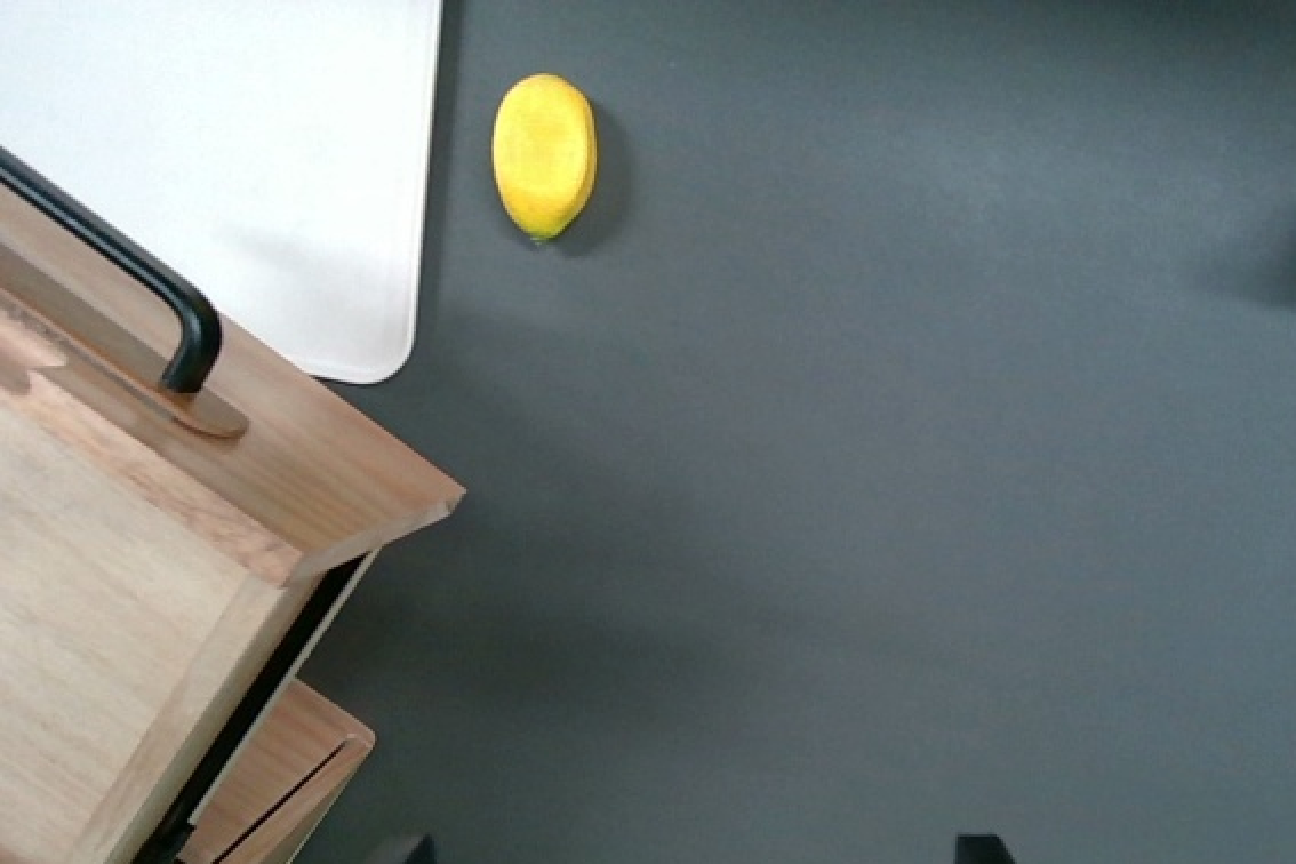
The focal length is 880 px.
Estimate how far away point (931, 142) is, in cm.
51.0
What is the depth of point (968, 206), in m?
0.52
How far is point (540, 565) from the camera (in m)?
0.58
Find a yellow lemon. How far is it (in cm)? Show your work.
Pixel: (545, 115)
Edges: (544, 74), (544, 238)
Size in the image = 238 − 74 = 164 px
Real size ≈ 8.6 cm
Depth = focal length × real size / size in the image = 880 × 8.6 / 164 = 46.1 cm
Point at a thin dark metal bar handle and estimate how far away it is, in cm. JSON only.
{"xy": [195, 355], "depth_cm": 29.2}
